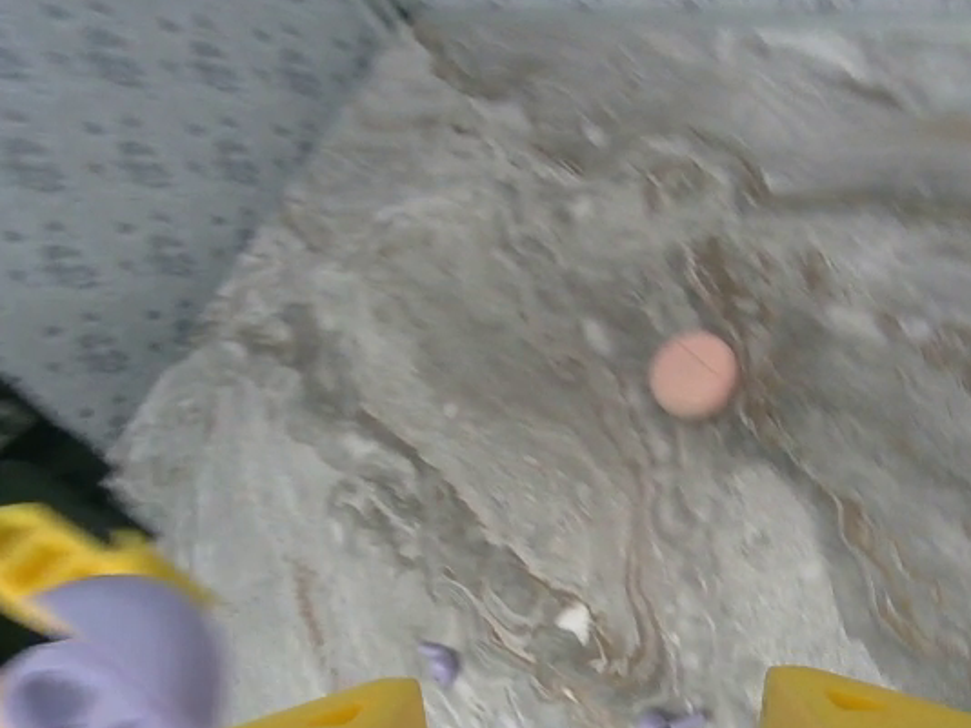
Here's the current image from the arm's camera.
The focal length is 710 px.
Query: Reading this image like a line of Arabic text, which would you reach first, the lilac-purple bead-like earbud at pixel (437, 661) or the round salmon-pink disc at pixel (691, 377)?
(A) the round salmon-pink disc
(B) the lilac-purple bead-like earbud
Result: A
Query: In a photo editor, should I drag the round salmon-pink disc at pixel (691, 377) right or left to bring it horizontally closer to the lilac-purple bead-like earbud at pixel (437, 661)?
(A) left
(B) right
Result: A
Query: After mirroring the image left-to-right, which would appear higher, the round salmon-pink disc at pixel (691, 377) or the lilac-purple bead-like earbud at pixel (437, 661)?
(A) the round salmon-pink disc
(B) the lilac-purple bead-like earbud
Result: A
